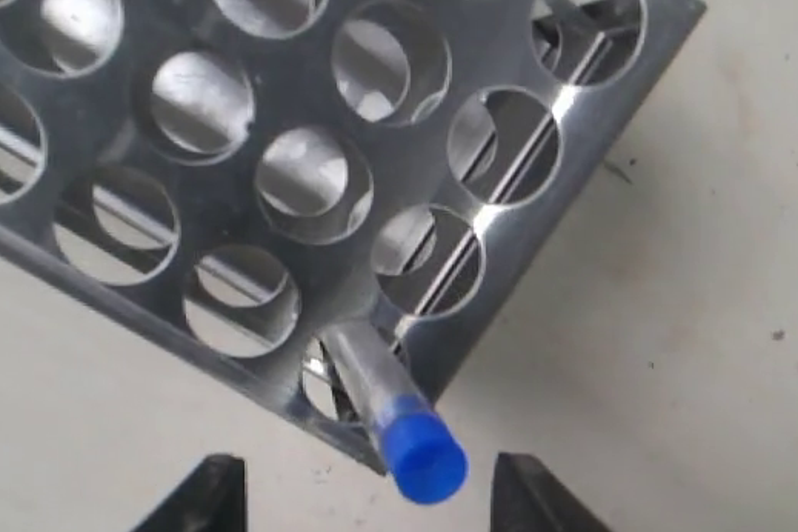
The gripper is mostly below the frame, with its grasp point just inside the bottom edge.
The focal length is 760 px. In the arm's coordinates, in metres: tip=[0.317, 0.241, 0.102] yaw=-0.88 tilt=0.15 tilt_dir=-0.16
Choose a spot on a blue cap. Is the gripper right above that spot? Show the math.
Blue cap: pixel (425, 457)
Going straight down, the gripper lands at: (352, 421)
Error right in the picture ≈ 0.006 m
Error up in the picture ≈ 0.013 m (as if seen from straight overhead; perspective puts the point's pixel below the landing spot)
Picture right, in the arm's axes = (cos(yaw), sin(yaw)) = (cos(-0.88), sin(-0.88)) = (0.637, -0.771)
Picture up, in the arm's axes = (-sin(yaw), cos(yaw)) = (0.771, 0.637)
Move = error right · picture right + error up · picture up = 0.006 · (0.637, -0.771) + 0.013 · (0.771, 0.637) = (0.014, 0.004) m
New position = tip + move = (0.317, 0.241) + (0.014, 0.004) = (0.331, 0.245) m
Length of the move = √(0.014² + 0.004²) = 0.015 m
Lined up (within 0.02 m)? 0.015 < 0.02, so yes
